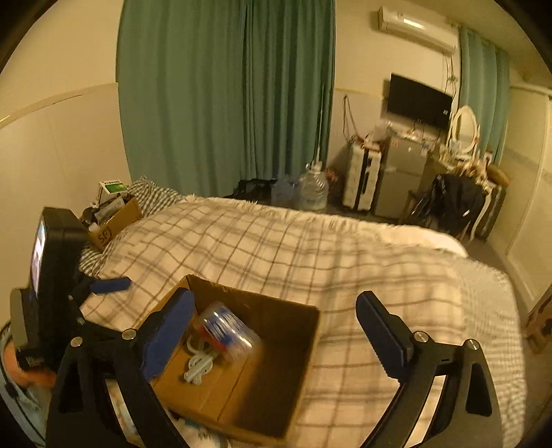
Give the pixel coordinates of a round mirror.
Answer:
(463,124)

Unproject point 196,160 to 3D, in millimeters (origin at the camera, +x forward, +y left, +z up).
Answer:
(1431, 583, 524)

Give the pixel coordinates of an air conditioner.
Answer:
(416, 24)

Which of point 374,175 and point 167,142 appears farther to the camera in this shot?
point 374,175

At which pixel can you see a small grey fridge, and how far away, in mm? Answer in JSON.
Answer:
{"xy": [396, 186], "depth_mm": 1682}

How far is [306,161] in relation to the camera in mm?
2242

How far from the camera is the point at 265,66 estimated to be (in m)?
1.72

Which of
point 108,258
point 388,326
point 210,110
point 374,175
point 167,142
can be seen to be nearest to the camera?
point 388,326

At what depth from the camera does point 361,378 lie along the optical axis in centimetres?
23.1

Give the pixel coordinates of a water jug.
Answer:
(312, 191)

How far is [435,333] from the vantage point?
236 millimetres

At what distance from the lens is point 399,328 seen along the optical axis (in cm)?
7.7

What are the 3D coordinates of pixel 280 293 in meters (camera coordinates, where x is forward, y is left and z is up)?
(0.391, -0.009, -0.118)

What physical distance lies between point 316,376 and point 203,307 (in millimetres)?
218

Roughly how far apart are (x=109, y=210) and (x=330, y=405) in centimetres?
71.3

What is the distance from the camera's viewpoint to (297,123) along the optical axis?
200.3 centimetres

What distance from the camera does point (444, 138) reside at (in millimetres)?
1531

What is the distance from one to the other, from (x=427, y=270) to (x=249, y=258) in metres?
0.38

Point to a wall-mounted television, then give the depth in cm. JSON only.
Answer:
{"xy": [419, 101], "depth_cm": 144.0}

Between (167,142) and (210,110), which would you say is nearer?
(167,142)

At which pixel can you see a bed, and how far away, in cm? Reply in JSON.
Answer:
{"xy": [310, 261], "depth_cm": 44.1}

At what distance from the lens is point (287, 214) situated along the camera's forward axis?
71.5 centimetres

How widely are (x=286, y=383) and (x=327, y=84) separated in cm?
228.3
